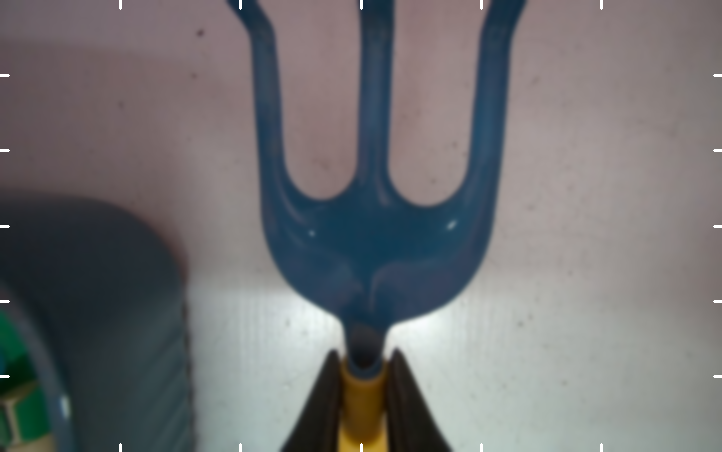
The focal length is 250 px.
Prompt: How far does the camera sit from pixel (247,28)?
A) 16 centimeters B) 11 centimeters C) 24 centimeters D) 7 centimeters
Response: B) 11 centimeters

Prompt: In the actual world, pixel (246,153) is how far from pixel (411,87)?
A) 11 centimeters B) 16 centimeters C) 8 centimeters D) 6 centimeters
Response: C) 8 centimeters

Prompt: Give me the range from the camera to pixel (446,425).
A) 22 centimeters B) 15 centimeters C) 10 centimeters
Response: B) 15 centimeters

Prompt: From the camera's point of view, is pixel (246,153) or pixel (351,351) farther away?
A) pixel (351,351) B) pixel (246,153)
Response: B) pixel (246,153)

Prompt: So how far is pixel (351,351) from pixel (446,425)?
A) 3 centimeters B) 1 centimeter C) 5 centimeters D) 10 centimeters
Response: D) 10 centimeters

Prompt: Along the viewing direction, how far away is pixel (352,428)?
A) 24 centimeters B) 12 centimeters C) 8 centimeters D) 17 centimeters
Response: C) 8 centimeters

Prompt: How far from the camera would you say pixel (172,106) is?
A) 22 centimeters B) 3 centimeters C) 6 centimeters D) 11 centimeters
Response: D) 11 centimeters

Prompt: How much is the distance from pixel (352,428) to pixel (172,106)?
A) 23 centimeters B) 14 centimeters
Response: B) 14 centimeters

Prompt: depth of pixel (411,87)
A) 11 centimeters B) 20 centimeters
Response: A) 11 centimeters

